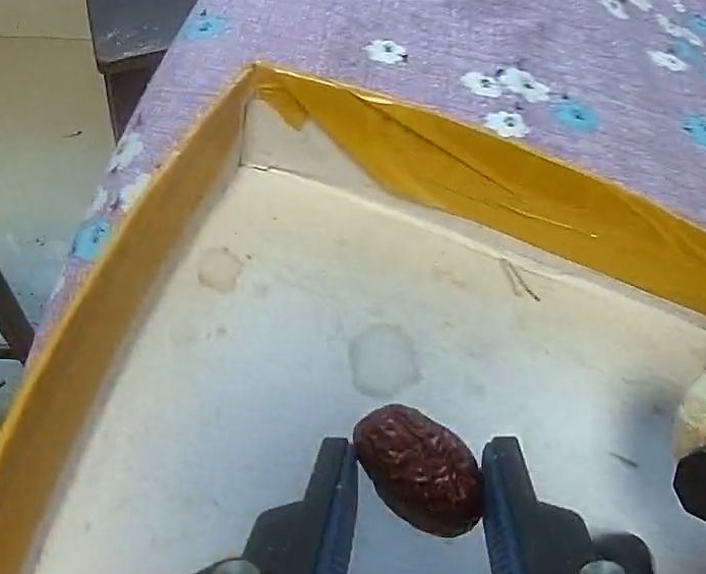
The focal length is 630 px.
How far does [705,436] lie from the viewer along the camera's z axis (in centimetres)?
13.5

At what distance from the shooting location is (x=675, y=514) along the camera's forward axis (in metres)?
0.17

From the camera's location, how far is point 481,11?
31.3 centimetres

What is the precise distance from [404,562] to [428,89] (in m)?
0.20

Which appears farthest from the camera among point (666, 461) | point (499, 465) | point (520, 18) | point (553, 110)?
point (520, 18)

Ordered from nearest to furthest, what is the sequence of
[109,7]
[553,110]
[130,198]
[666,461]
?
[666,461] → [130,198] → [553,110] → [109,7]

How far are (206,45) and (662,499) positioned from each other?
0.26 meters

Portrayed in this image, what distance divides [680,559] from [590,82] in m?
0.23

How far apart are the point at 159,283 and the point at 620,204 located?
0.480 ft

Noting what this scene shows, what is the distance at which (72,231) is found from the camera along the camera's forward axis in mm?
1090

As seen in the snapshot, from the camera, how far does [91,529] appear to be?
14.1 centimetres

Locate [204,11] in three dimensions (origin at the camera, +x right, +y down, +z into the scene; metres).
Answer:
(-0.074, -0.132, 0.276)

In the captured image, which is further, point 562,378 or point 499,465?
point 562,378

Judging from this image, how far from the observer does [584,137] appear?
0.27 m

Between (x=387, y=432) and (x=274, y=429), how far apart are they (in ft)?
0.19

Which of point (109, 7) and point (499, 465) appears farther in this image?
point (109, 7)

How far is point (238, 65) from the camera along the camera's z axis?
252 mm

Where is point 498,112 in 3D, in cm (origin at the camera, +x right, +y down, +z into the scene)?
(6.4, -7.9, 26.8)

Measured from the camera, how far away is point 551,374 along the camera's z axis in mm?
192

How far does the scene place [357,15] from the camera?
288mm

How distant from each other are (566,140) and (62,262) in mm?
1005

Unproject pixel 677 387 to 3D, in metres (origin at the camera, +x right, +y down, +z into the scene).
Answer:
(0.114, 0.036, 0.198)
